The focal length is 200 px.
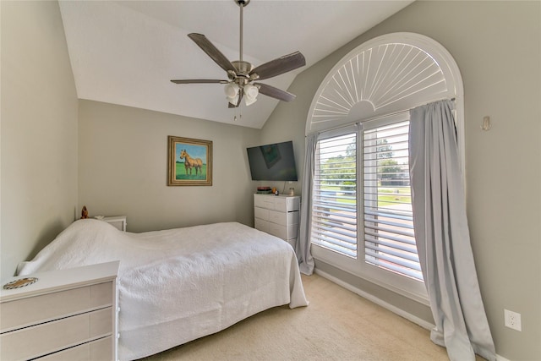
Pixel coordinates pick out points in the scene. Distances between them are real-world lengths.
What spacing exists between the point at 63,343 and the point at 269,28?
9.89ft

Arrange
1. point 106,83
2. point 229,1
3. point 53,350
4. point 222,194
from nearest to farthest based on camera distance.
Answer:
point 53,350, point 229,1, point 106,83, point 222,194

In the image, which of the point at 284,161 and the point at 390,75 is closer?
the point at 390,75

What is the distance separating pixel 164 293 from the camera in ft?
5.01

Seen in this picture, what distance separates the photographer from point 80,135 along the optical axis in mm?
2777

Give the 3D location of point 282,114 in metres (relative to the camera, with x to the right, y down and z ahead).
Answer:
(0.22, -1.20, 3.71)

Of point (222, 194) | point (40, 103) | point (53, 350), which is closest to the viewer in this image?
point (53, 350)

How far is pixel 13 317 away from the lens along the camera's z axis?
96cm

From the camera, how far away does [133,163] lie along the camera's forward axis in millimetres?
3137

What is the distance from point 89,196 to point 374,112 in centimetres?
384

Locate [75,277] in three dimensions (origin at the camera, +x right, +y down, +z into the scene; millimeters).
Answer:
(-1084, 541, 1138)

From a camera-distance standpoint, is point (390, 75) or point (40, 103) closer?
point (40, 103)

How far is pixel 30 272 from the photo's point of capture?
122cm

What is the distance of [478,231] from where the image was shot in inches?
63.3

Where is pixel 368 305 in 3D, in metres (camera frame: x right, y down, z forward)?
(1.08, 1.37, 2.23)

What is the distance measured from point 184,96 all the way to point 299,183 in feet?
7.51

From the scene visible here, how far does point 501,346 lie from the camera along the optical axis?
150cm

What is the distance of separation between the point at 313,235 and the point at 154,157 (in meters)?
2.77

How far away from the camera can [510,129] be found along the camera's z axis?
1463 millimetres

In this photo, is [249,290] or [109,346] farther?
[249,290]

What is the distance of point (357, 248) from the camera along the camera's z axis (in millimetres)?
2441

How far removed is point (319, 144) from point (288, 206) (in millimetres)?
1038

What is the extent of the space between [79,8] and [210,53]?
1.70m
